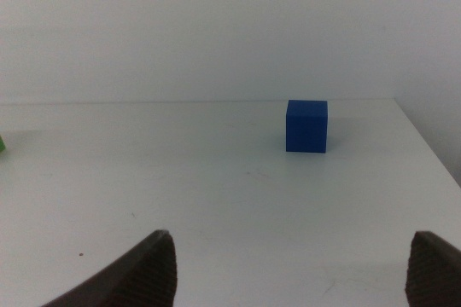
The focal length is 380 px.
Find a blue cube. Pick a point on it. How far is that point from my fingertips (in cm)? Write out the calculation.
Where the fingertips would meet: at (291, 259), depth ~ 11.9 cm
Blue cube: at (306, 125), depth ~ 46.7 cm
Ahead = object depth - fingertip depth = 46.7 - 11.9 = 34.8 cm
Right of the fingertips ~ 4.0 cm
Down from the fingertips ~ -6.8 cm
Straight-line distance = sqrt(ahead**2 + right**2 + down**2) = sqrt(34.8**2 + 4.0**2 + (-6.8)**2) = 35.7 cm
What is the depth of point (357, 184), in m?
0.42
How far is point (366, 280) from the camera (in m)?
0.30
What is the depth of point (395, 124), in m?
0.56
